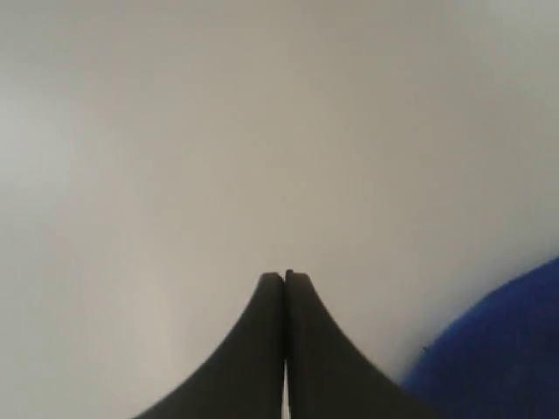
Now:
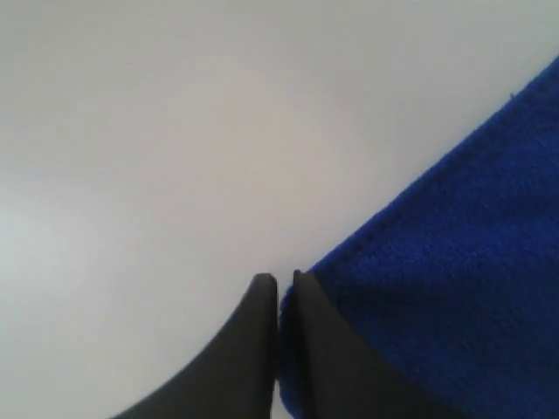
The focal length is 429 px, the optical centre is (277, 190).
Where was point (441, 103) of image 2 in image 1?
[484, 188]
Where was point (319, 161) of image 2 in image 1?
[379, 195]
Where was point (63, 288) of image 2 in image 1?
[146, 214]
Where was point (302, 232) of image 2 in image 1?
[348, 242]
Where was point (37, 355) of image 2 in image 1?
[107, 258]
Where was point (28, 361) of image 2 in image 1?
[98, 260]
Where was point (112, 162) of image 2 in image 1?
[217, 132]
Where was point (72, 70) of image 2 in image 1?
[209, 46]
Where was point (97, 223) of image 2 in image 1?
[190, 174]
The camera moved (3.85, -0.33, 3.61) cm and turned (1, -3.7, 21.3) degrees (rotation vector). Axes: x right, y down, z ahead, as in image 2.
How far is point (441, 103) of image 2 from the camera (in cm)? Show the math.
Match in image 1: (484, 188)
Lens distortion: small
Corrected for the turn = (484, 188) rotated by (-1, 3.7, -21.3) degrees = (504, 113)
Disparity in x = 504 − 441 = 63 px
Pixels from centre = 504 − 277 = 227 px
Depth = (focal length × move right − pixels from centre × move ahead) ÷ disparity = (429 × 3.85 − 227 × 3.61) ÷ 63 = (1651.65 − 819.47) ÷ 63 = 832.18 ÷ 63 = 13.2 cm
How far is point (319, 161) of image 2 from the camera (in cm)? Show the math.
Match in image 1: (379, 195)
Lens distortion: small
Corrected for the turn = (379, 195) rotated by (-1, 3.7, -21.3) degrees = (404, 159)
Disparity in x = 404 − 319 = 85 px
Pixels from centre = 404 − 277 = 127 px
Depth = (focal length × move right − pixels from centre × move ahead) ÷ disparity = (429 × 3.85 − 127 × 3.61) ÷ 85 = (1651.65 − 458.47) ÷ 85 = 1193.18 ÷ 85 = 14.0 cm
